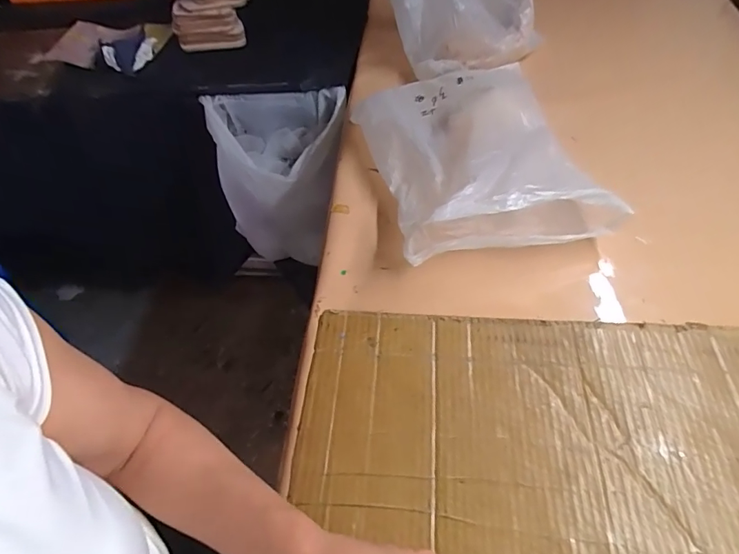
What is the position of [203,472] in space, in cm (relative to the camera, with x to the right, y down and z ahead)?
(-12.4, 14.6, 33.9)

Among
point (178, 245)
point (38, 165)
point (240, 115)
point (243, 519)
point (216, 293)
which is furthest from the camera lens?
point (216, 293)

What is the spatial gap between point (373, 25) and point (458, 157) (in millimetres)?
571

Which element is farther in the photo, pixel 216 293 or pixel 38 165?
pixel 216 293

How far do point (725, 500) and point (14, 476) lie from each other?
1.700ft

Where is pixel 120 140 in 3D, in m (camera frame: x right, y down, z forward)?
(-0.531, -0.291, 0.971)

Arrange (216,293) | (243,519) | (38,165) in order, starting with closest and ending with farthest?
(243,519), (38,165), (216,293)

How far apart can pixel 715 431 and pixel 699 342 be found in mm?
97

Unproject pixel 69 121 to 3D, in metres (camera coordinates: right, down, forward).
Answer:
(-0.621, -0.322, 0.943)

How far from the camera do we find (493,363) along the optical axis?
1.588 ft

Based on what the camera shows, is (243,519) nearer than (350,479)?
Yes

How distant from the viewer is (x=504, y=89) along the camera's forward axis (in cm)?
64.2

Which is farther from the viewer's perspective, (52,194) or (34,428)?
(52,194)

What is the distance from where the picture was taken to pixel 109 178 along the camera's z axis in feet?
3.495

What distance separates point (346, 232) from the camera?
23.88 inches

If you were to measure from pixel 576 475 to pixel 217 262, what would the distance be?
115.7 cm

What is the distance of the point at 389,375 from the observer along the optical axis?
1.587ft

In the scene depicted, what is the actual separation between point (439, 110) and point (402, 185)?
15.3 centimetres

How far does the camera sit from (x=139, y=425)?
1.161ft

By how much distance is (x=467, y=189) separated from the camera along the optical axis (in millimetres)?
500

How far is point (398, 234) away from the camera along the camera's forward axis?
1.916 feet

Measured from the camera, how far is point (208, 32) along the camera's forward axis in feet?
3.017

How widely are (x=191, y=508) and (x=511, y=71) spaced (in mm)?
721
